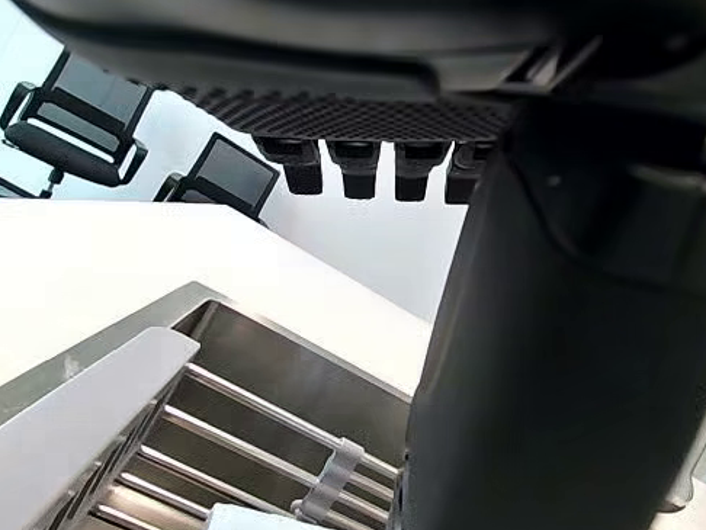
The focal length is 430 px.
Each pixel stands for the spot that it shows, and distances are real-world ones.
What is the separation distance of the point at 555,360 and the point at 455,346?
0.015 meters

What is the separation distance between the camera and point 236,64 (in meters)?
0.053

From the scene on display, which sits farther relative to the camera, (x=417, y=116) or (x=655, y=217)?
(x=417, y=116)

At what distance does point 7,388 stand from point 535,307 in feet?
0.754

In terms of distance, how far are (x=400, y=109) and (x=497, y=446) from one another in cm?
4.7

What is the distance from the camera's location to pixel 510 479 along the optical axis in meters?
0.054

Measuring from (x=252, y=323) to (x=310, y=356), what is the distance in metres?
0.056

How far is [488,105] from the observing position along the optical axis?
0.056 m

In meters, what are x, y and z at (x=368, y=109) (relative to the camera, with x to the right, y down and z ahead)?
(0.002, -0.024, 0.066)

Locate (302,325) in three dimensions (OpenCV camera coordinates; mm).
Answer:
(-60, 73, 538)

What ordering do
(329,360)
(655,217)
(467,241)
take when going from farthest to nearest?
(329,360) → (467,241) → (655,217)

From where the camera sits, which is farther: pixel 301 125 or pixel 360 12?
pixel 301 125

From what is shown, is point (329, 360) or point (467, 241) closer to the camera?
point (467, 241)

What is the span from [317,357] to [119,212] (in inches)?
13.00

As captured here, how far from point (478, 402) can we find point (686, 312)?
0.082 feet

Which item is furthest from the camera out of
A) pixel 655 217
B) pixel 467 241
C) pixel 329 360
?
pixel 329 360

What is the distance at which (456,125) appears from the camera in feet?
0.211

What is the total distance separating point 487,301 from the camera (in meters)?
0.053

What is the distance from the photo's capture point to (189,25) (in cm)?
4.8

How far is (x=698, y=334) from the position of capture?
4.2cm

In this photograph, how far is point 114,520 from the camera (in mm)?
203

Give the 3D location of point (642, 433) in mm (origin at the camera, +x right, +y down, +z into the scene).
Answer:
(33, 19, 47)

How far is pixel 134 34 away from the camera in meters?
0.050
